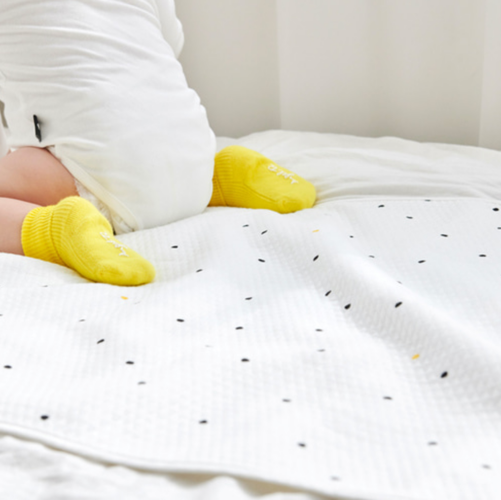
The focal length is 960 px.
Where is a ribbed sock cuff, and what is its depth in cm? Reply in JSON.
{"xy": [39, 235], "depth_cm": 93.1}
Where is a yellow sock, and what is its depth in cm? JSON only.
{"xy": [82, 243], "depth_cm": 90.7}
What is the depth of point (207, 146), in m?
1.070
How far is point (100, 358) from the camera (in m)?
0.763
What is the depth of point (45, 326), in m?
0.801
